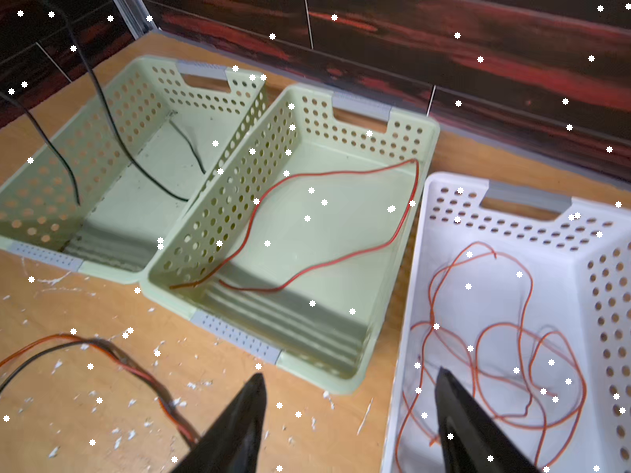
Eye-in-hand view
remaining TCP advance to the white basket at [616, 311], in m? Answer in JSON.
{"answer_m": 0.130}
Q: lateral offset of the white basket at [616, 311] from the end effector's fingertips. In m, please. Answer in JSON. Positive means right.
{"right_m": 0.260}
